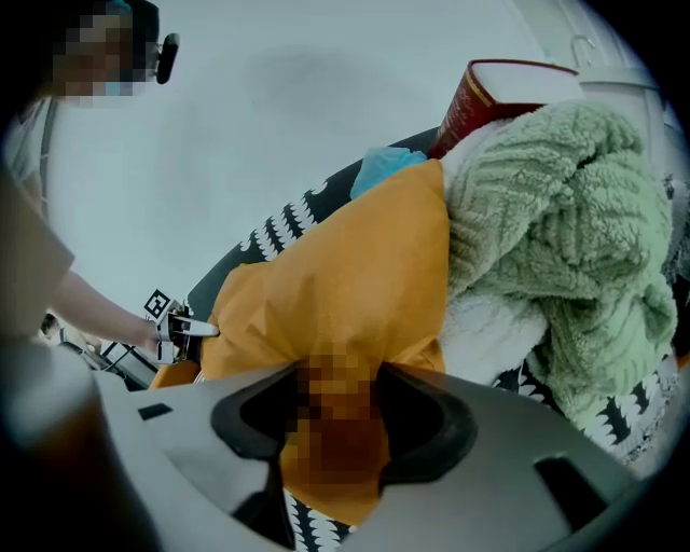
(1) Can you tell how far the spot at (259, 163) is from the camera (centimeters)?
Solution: Estimated at 37.7 centimeters.
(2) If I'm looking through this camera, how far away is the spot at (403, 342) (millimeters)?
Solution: That's 95 millimeters.
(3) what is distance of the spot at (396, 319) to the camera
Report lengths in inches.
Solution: 3.7 inches, roughly.
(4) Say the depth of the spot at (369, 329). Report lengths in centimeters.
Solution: Roughly 9.2 centimeters from the viewpoint.
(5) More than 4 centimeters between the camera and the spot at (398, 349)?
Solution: Yep
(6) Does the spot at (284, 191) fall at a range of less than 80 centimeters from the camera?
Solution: Yep
